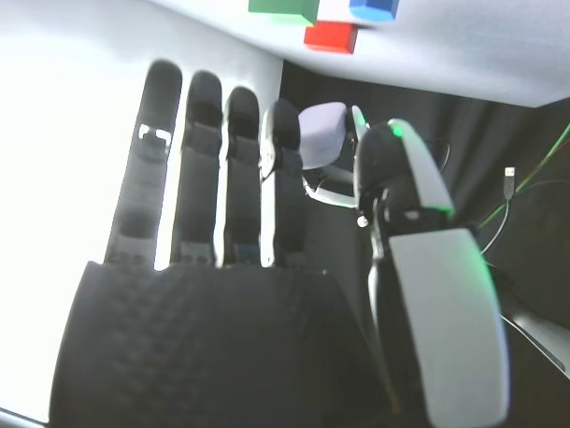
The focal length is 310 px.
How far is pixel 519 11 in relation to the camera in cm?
24.9

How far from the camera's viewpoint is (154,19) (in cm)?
52.4

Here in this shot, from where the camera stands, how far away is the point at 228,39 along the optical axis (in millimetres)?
656

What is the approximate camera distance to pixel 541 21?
25.4 cm

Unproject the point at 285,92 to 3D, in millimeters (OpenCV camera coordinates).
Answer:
(2, -360, 947)

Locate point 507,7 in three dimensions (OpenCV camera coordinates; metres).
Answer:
(0.181, -0.168, 0.248)

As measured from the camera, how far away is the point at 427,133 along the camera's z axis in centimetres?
94.3

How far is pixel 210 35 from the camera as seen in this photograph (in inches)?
24.19

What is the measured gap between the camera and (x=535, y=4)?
23.0 centimetres

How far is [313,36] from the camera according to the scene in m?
0.410

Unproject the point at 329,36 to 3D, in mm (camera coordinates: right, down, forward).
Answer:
(56, -220, 398)

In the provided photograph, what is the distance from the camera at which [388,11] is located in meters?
0.210
